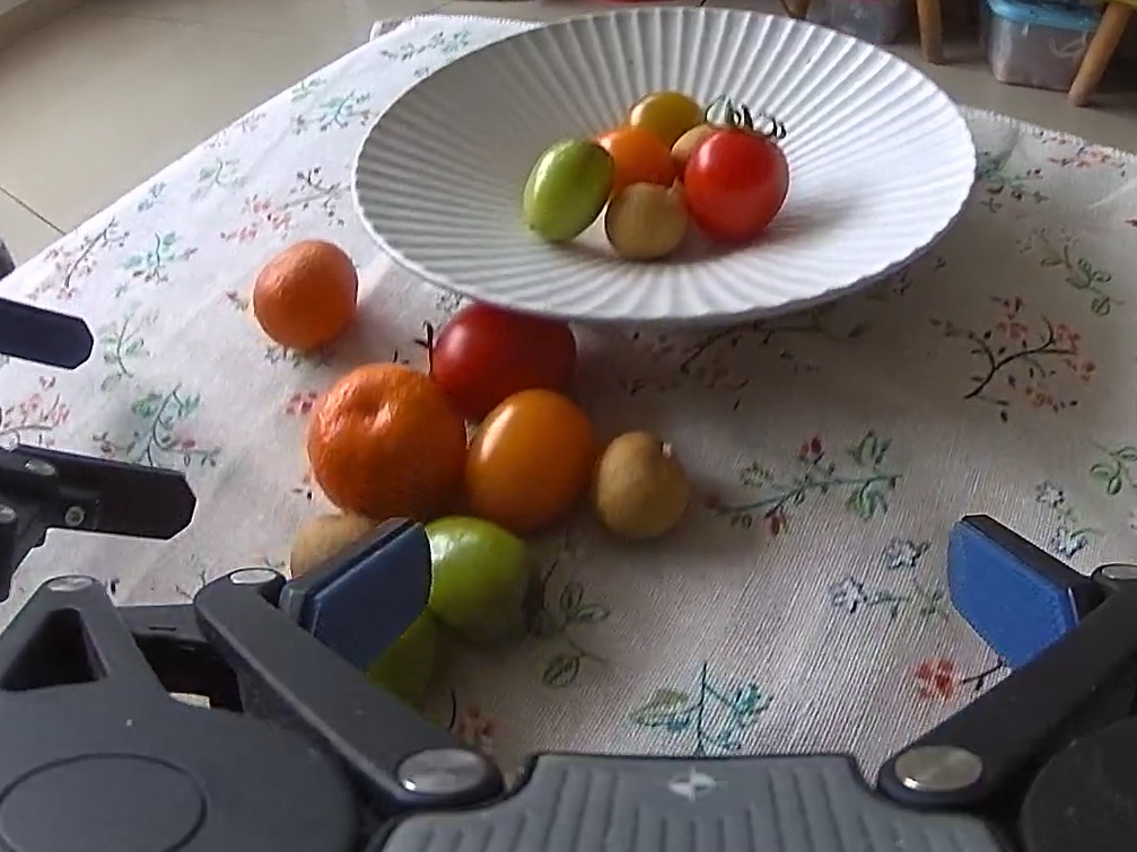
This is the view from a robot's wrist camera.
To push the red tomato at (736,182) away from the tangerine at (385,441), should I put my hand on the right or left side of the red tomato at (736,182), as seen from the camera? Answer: left
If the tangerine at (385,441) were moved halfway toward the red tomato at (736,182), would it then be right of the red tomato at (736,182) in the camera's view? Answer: no
